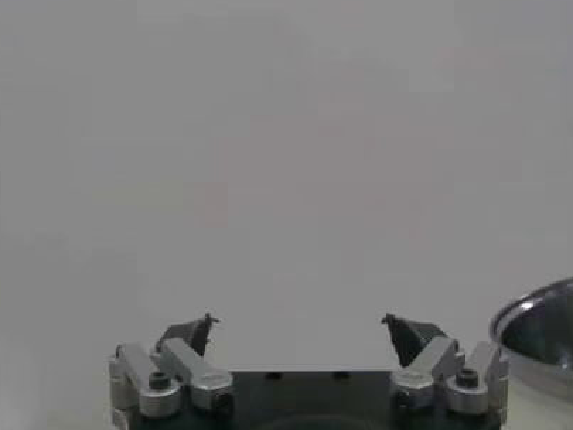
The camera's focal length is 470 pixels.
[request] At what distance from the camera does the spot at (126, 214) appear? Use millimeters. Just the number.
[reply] 693
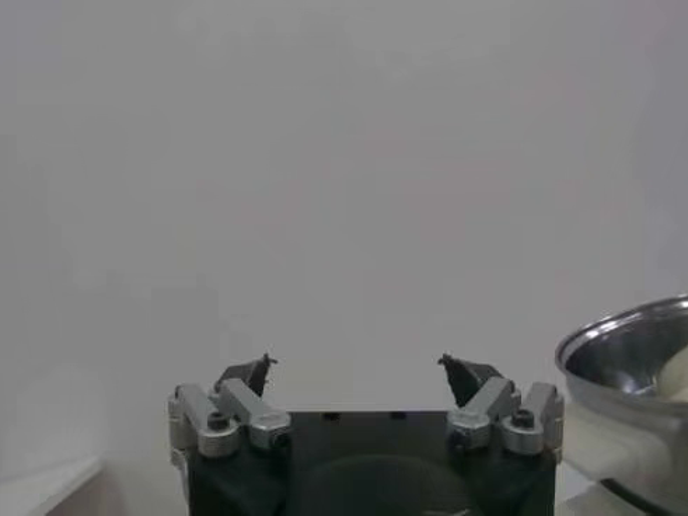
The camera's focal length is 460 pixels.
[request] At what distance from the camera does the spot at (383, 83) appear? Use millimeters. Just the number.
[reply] 675
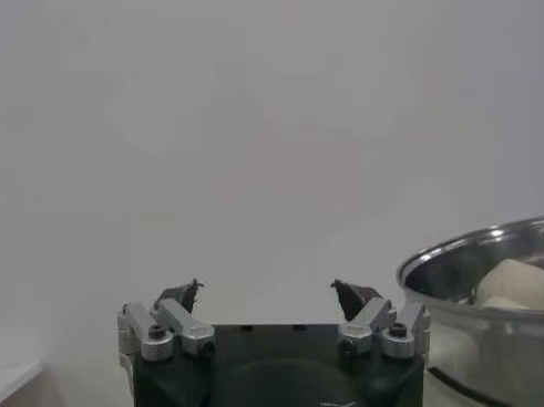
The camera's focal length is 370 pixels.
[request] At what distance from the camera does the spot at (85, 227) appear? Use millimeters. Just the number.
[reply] 673
